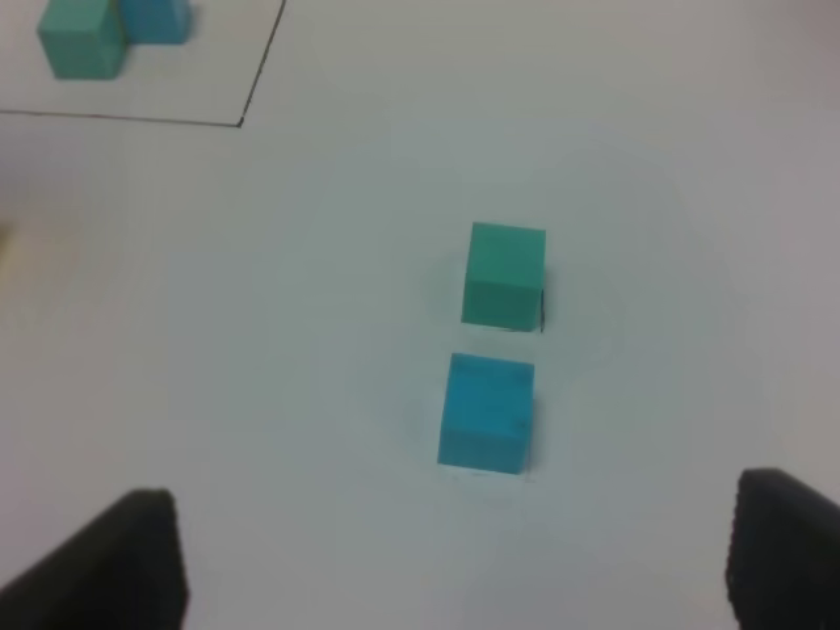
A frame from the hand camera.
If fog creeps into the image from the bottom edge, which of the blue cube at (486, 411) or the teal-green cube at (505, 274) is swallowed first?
the blue cube
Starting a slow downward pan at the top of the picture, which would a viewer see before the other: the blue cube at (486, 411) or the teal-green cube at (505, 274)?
the teal-green cube
